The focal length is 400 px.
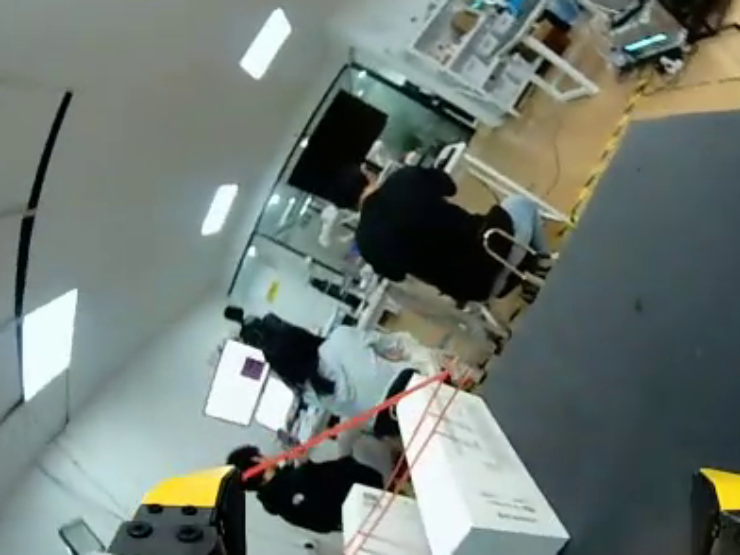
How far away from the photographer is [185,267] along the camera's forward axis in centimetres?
455.8

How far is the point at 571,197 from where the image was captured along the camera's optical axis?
6.897 ft

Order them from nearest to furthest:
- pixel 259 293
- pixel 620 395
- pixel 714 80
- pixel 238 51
1. pixel 620 395
2. pixel 714 80
3. pixel 238 51
4. pixel 259 293

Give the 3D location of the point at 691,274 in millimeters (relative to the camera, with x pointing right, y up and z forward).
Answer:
(283, 8, 270)

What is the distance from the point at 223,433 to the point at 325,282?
9.165 ft

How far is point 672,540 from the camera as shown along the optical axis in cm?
17.3

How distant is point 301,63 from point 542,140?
10.129ft

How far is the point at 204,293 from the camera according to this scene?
18.717ft

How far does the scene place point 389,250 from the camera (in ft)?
5.184

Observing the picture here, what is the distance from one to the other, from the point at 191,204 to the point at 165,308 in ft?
4.336

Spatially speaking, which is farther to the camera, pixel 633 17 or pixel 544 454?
pixel 633 17

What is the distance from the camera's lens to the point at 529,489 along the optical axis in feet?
1.090

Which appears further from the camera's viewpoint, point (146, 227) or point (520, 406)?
point (146, 227)

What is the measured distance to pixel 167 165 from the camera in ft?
9.707

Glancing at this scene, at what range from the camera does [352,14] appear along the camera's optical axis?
4.109 m

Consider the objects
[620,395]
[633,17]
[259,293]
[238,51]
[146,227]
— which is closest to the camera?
[620,395]

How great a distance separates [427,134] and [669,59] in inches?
172.94

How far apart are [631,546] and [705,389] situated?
0.139m

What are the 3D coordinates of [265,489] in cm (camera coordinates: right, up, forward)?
(-52.7, -93.1, 159.0)

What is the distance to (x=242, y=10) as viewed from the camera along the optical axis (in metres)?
2.489

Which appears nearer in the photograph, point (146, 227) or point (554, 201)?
point (554, 201)

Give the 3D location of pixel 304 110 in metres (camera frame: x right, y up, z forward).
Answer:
(-1.108, 2.541, 5.736)

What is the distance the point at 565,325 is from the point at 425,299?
1.687m
